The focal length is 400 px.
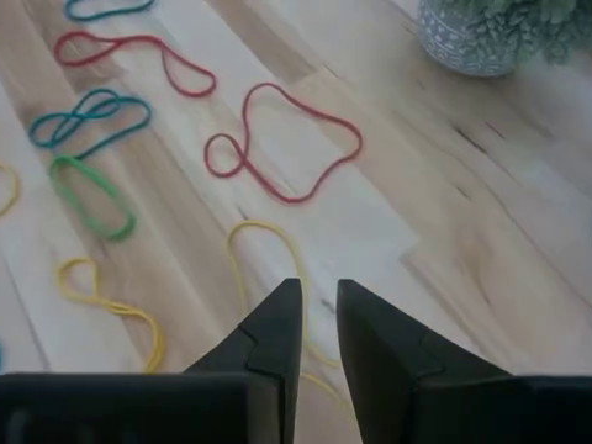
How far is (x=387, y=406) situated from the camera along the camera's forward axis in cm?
7.0

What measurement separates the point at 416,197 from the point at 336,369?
12.0 cm

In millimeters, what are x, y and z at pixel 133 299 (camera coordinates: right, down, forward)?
(-95, 45, 230)

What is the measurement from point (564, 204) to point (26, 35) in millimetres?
423

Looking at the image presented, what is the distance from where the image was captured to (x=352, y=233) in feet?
0.82

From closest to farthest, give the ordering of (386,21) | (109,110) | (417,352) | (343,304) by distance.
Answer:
1. (417,352)
2. (343,304)
3. (109,110)
4. (386,21)

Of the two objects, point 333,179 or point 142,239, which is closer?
point 142,239

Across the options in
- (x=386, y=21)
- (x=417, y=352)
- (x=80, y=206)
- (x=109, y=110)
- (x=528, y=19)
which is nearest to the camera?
(x=417, y=352)

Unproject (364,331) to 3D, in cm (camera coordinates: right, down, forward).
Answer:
(1.4, 2.2, 8.0)

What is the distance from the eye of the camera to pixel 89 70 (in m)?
0.30

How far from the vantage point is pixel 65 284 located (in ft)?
0.77

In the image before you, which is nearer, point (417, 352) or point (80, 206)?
point (417, 352)

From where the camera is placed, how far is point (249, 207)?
10.13 inches

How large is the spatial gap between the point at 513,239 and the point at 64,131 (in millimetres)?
311

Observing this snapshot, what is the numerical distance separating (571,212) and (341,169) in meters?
0.15

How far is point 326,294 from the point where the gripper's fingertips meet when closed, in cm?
12.8

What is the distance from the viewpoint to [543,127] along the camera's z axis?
0.29 meters

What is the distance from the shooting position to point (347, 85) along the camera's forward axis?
30.3cm

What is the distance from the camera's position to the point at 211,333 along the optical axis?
22.4cm

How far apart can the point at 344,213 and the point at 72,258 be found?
0.562 ft

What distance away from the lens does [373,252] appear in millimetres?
247

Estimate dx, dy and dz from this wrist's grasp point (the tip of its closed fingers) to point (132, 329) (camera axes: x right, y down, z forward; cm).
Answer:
(-9.9, 4.2, 11.4)

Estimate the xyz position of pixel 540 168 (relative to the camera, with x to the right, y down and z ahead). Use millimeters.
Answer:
(165, -36, 275)

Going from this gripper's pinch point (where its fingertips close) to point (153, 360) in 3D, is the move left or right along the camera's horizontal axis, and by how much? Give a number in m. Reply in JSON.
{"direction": "left", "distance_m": 0.085}

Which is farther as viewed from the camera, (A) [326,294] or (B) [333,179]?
(B) [333,179]

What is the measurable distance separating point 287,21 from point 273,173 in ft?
0.48

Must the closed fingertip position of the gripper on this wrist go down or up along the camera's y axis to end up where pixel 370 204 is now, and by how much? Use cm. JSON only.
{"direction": "up", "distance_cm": 3.1}
